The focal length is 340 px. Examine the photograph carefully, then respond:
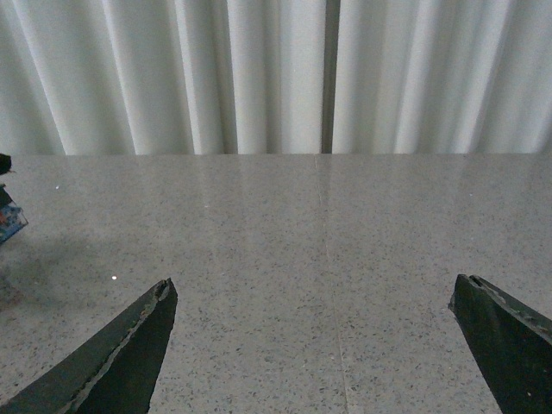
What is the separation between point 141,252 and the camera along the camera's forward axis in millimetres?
379

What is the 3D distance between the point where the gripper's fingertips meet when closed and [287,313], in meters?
0.211

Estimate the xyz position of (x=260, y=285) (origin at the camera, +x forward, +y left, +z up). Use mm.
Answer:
(332, 15, -71)

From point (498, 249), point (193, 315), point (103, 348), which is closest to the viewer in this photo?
point (103, 348)

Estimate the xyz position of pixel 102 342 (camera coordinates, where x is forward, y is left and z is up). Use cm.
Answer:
(7.1, 3.6, -2.8)

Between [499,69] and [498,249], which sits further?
[499,69]

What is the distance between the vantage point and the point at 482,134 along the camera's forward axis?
652mm

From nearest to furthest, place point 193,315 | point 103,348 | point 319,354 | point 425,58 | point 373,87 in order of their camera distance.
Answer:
point 103,348, point 319,354, point 193,315, point 425,58, point 373,87

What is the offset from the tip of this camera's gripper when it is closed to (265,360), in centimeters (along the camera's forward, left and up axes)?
(15.9, 1.6, -9.1)

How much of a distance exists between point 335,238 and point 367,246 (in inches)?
1.46

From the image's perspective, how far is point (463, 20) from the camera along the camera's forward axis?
0.555 m

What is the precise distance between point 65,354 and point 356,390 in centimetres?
22.2

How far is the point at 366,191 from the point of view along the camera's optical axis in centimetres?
50.1

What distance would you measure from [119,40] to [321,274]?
500 millimetres

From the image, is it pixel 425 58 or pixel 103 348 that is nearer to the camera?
pixel 103 348

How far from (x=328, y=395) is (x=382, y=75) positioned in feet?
1.769

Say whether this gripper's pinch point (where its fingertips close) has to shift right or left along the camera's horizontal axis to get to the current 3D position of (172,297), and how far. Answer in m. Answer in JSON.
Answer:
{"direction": "left", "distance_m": 0.038}

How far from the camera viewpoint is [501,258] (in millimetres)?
365

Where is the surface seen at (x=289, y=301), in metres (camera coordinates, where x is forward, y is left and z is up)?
(0.313, -0.012, -0.082)

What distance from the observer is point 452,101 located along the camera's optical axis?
0.622 meters

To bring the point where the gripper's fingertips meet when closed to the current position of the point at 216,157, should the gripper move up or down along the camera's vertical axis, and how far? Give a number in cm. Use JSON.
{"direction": "up", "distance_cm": 11.9}

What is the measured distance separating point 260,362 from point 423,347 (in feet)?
0.422

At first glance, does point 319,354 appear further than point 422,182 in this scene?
No

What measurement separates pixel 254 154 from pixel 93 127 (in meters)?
0.316

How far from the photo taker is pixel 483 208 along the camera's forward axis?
0.456 meters

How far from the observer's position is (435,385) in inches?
9.46

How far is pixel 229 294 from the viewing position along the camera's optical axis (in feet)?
1.056
